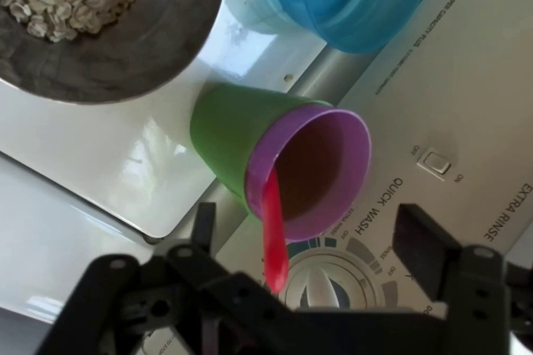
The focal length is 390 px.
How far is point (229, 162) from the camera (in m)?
0.216
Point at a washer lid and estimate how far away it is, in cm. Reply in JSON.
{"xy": [83, 162], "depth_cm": 24.8}
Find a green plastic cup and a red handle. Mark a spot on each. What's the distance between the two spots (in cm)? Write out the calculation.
Green plastic cup: at (231, 125), depth: about 22.3 cm
Red handle: at (276, 243), depth: about 15.1 cm
Gap across the image: about 5.8 cm
Depth gap = 22.3 - 15.1 = 7.2 cm
Distance = sqrt(gap across the image^2 + depth gap^2) = sqrt(5.8^2 + 7.2^2) = 9.2 cm
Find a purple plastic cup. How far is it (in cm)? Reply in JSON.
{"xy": [351, 157], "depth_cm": 23.3}
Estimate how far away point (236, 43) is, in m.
0.264
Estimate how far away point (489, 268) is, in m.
0.110
